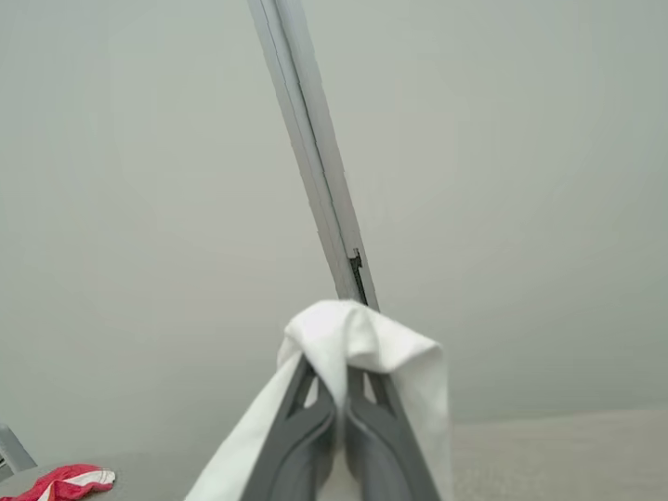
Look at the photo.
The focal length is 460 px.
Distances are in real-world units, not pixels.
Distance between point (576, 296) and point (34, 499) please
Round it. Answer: 0.72 metres
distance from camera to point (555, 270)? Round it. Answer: 0.57 metres
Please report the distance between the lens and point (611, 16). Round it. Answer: 0.48 metres
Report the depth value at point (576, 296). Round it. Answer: 0.58 metres
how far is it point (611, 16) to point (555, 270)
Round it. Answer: 0.28 metres
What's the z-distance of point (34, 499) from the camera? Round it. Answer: 0.52 metres
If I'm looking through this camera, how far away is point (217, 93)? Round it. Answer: 0.57 metres
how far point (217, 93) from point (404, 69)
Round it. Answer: 0.22 metres
